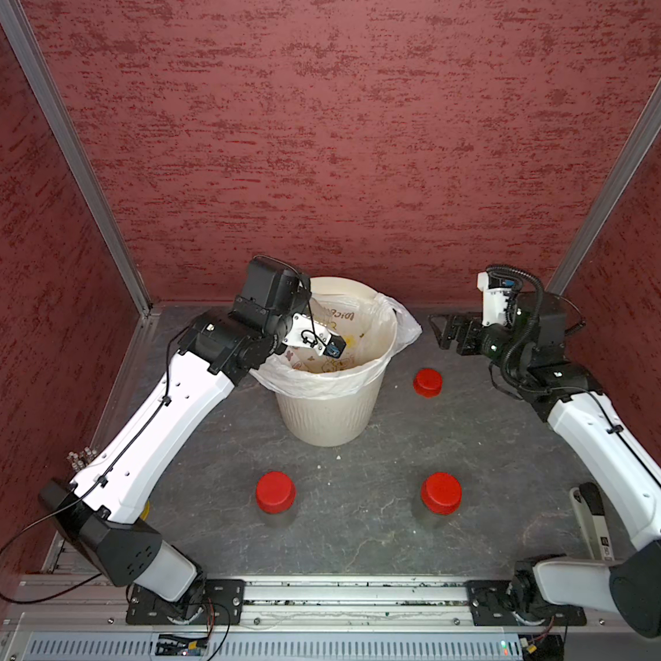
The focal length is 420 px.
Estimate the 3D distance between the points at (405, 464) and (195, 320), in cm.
62.2
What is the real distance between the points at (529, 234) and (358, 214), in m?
0.449
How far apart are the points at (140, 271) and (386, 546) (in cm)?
95.2
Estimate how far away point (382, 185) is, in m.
0.965
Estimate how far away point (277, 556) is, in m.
0.810
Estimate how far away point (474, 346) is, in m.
0.700
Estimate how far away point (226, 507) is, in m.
0.867
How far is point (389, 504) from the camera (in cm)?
87.5
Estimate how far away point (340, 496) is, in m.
0.887
